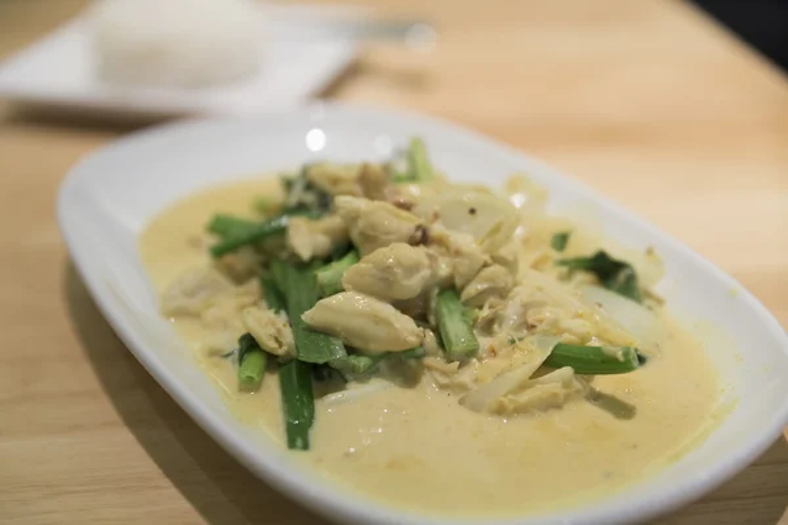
Question: Work out how long the white meat chunk near (364, 323) is. Report lengths in centimetres.
Answer: 4.2

Question: In this image, is the white meat chunk near (364, 323) narrower than 4cm?
Answer: yes

Question: The white meat chunk near (364, 323) — depth? Report lengths in centimetres.
Answer: 38.3

